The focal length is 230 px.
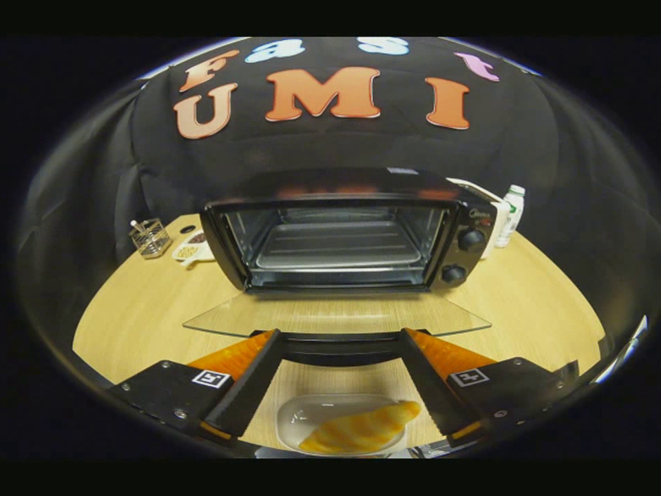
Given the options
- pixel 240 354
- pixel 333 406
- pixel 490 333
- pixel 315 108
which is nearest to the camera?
pixel 240 354

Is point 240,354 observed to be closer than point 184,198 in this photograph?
Yes

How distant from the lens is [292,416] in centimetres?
17.1

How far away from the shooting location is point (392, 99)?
1.849ft

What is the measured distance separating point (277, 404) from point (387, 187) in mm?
322

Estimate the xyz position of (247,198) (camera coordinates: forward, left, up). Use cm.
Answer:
(24.4, 9.6, 6.6)

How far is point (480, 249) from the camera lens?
0.788 ft

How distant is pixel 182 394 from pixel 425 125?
87.0cm

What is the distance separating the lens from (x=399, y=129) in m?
0.638

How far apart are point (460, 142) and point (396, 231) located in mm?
593

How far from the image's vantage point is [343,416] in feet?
0.553

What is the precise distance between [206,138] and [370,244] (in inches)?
31.84

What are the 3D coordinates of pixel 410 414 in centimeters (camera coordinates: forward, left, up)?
(15.9, -8.0, -19.6)

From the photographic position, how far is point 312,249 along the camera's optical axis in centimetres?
34.6

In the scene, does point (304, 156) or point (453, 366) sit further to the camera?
point (304, 156)

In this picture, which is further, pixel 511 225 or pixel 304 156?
pixel 304 156

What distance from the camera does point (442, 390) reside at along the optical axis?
6.5cm

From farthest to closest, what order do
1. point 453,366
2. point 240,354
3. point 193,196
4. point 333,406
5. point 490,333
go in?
point 193,196 → point 490,333 → point 333,406 → point 240,354 → point 453,366

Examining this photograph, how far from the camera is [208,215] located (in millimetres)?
246

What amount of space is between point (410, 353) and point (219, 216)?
25.7cm

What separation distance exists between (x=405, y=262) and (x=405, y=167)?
0.583 m

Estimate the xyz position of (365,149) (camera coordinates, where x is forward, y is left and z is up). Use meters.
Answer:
(0.701, -0.117, 0.388)

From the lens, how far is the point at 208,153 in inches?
28.69
